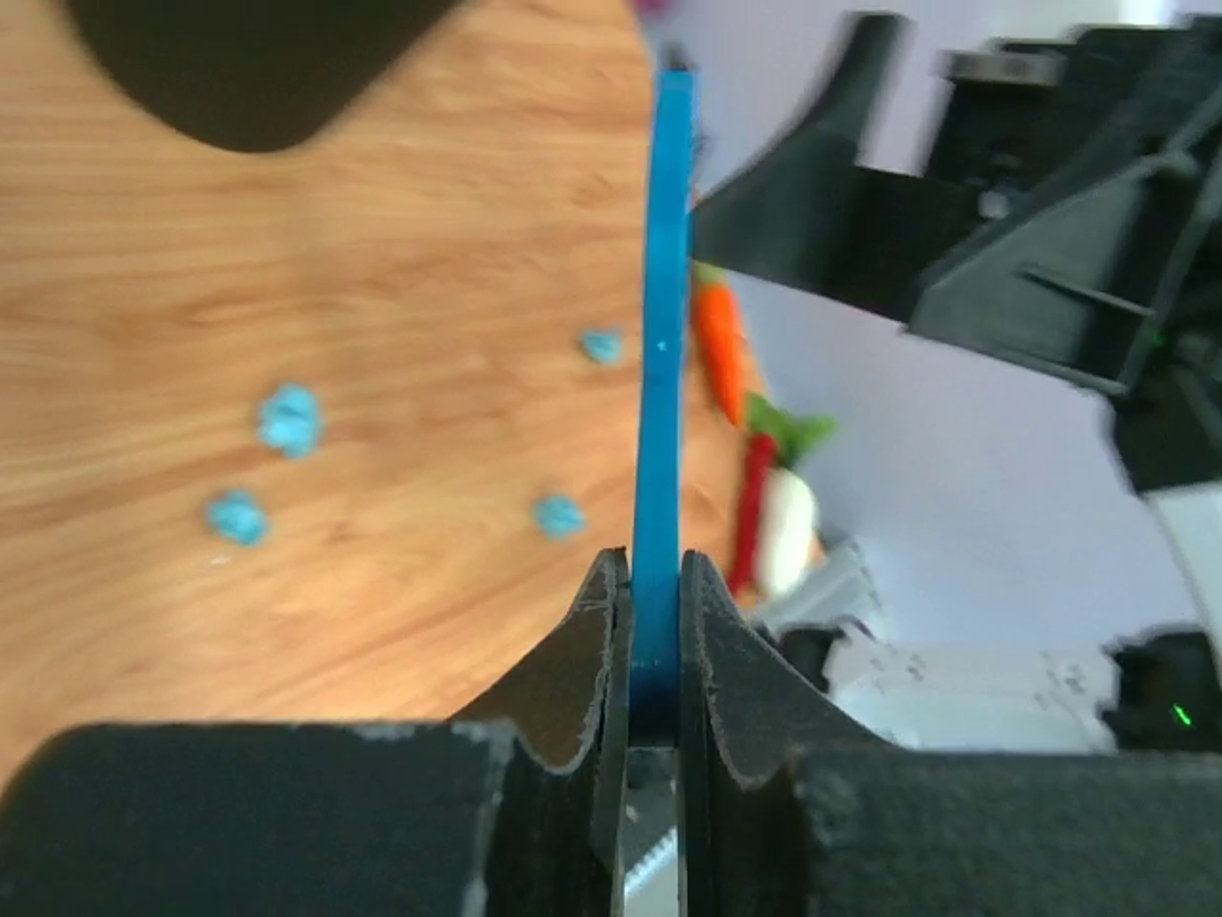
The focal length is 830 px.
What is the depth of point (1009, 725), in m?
0.540
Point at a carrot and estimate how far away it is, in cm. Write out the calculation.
Location: (718, 339)
Opposite edges: (712, 284), (727, 417)
Apparent size = sqrt((727 - 712)^2 + (417 - 284)^2) = 134 px
True size: about 13.4 cm
Depth = focal length * true size / apparent size = 830 * 13.4 / 134 = 83.0 cm
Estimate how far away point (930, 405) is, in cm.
85.9
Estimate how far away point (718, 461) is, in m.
0.828
